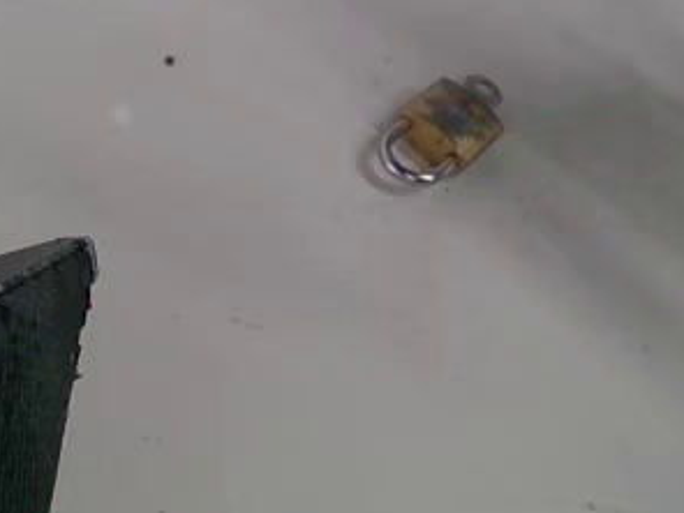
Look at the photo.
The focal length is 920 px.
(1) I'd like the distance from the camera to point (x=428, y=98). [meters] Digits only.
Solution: 0.244
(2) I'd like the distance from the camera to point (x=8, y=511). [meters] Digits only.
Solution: 0.077
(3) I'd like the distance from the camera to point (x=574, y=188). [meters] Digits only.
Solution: 0.245
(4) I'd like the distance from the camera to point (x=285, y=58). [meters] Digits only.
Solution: 0.234
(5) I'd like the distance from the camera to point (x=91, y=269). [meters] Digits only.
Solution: 0.103
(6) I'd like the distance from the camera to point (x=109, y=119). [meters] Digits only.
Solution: 0.202
